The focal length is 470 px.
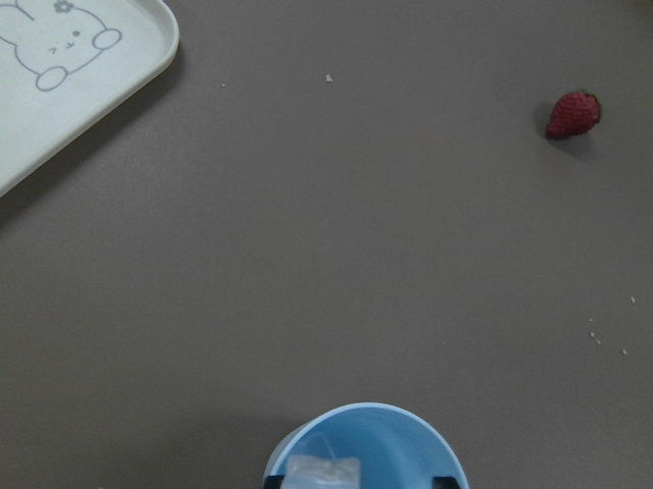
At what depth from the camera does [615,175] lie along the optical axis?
1.138ft

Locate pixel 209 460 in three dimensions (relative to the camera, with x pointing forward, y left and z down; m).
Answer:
(0.230, 0.057, 0.104)

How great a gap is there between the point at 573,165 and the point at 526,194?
0.165 ft

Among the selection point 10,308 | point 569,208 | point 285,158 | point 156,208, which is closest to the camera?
point 10,308

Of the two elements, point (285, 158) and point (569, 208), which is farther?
point (569, 208)

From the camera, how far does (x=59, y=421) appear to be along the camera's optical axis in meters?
0.220

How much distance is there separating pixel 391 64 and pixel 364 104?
4.1 centimetres

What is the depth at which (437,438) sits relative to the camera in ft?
0.585

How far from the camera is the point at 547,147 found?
340 millimetres

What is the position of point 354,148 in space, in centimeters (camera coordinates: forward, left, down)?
(30.3, -1.8, -6.3)

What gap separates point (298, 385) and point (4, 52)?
249 millimetres

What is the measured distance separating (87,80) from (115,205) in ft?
0.257

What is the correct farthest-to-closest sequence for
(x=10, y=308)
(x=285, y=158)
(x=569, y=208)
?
1. (x=569, y=208)
2. (x=285, y=158)
3. (x=10, y=308)

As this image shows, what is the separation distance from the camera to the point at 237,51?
0.305 m

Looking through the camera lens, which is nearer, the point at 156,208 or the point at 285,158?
the point at 156,208

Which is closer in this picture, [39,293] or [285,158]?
[39,293]

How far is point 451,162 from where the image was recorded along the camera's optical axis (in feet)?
1.040

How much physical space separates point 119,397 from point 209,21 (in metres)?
0.234

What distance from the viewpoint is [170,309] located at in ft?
0.811

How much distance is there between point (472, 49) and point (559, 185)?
0.393ft

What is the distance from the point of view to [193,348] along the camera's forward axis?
9.60 inches

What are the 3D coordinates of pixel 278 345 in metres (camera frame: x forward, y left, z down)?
(0.254, 0.026, 0.053)

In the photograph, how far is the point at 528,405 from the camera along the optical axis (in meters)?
0.276
